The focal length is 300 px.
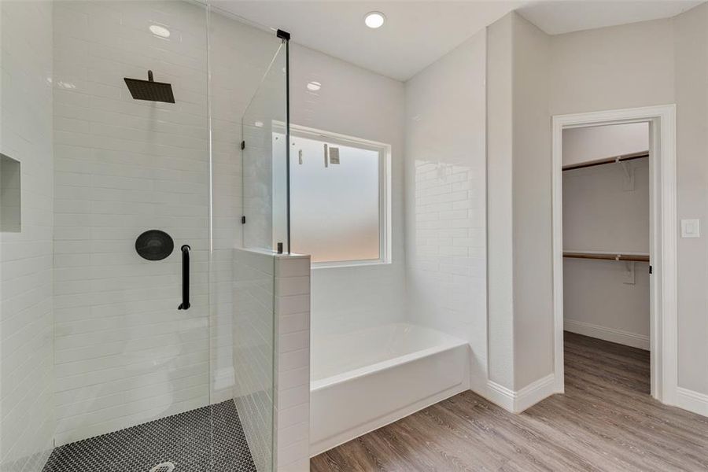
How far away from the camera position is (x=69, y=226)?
5.30 feet

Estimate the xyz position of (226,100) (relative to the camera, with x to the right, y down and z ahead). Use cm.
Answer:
(-86, -92, 205)

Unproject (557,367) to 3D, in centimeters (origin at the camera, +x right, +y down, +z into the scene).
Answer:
(154, 100, 228)

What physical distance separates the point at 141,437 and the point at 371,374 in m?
1.33

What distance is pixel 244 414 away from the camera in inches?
68.4

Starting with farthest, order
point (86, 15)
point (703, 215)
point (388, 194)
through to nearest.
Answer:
1. point (388, 194)
2. point (703, 215)
3. point (86, 15)

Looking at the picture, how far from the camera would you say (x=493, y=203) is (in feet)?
7.23

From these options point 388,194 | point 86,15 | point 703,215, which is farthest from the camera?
point 388,194

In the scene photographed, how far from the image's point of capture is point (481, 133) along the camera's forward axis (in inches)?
89.2

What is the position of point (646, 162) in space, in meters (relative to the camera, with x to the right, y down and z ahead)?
(2.93, -0.74, 3.02)

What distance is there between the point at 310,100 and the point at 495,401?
2695 mm

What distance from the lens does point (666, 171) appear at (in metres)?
2.07

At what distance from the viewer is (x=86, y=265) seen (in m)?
1.67

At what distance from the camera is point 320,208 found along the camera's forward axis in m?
2.65

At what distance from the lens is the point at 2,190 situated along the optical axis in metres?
1.20

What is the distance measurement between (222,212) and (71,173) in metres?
0.78

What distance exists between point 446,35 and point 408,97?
2.31 feet

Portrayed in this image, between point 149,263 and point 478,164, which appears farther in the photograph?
point 478,164

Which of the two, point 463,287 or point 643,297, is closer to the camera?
point 463,287

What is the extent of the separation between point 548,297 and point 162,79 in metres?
3.03

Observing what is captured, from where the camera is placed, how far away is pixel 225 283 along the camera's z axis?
2033 millimetres

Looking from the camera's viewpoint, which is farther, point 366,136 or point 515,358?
point 366,136

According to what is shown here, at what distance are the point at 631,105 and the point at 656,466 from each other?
224cm
